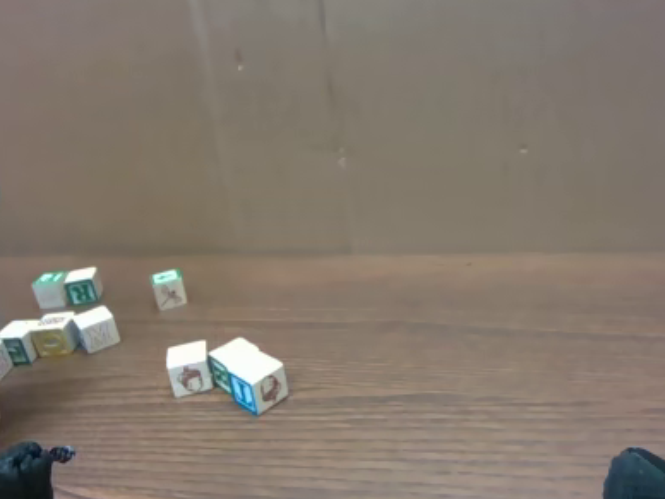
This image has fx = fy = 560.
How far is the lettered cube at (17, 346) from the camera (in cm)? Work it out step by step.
True size ≈ 3.9 cm
Edges: (16, 321), (19, 364)
Apparent size = √((19 − 16)² + (364 − 321)²) = 43 px
Distance from the camera = focal length × true size ÷ apparent size = 560 × 3.9 ÷ 43 = 50.8 cm
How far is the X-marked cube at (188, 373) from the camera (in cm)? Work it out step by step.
True size ≈ 3.9 cm
Edges: (183, 345), (193, 394)
Apparent size = √((193 − 183)² + (394 − 345)²) = 50 px
Distance from the camera = focal length × true size ÷ apparent size = 560 × 3.9 ÷ 50 = 43.7 cm
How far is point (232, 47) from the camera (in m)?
0.591
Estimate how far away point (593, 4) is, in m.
0.493
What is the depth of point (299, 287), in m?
0.590
